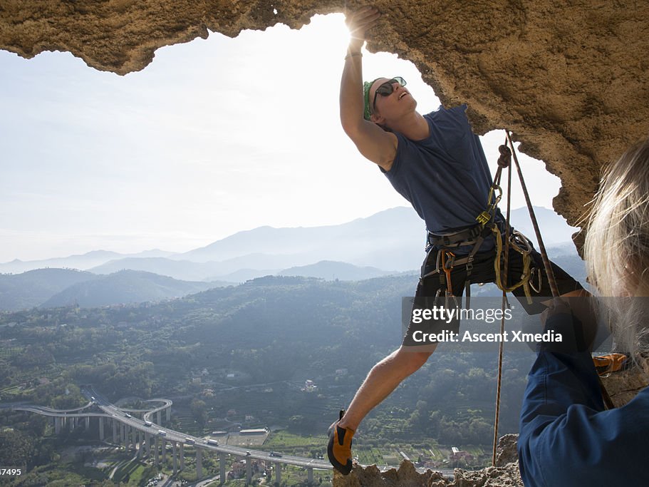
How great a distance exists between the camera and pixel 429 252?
336 centimetres

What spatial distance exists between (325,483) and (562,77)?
22.0 m

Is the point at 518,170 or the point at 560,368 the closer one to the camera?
the point at 560,368

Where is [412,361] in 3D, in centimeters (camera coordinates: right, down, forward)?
(61, 81, 323)

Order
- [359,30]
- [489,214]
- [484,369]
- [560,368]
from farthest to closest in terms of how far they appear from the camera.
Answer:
1. [484,369]
2. [489,214]
3. [359,30]
4. [560,368]

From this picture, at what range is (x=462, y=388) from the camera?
2221 centimetres

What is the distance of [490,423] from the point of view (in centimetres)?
1991

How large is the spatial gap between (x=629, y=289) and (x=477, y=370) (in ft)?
77.6

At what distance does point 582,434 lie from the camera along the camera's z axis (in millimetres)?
1037

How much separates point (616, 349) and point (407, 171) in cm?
167

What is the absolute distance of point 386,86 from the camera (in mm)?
3231

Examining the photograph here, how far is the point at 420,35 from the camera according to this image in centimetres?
267

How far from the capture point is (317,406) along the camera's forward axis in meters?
26.9

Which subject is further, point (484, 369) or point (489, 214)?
point (484, 369)

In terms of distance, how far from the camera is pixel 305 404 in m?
27.1

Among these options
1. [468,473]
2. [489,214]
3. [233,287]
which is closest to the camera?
[489,214]

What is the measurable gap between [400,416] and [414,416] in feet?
4.88

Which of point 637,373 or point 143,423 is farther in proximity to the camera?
point 143,423

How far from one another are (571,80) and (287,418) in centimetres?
2576

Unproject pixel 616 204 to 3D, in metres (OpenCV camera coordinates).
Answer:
(0.66, -0.09, 1.05)

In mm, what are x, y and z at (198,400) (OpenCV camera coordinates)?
(-7636, 9502, 28415)

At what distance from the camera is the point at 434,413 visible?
21.3 meters

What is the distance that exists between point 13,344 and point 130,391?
11355 millimetres
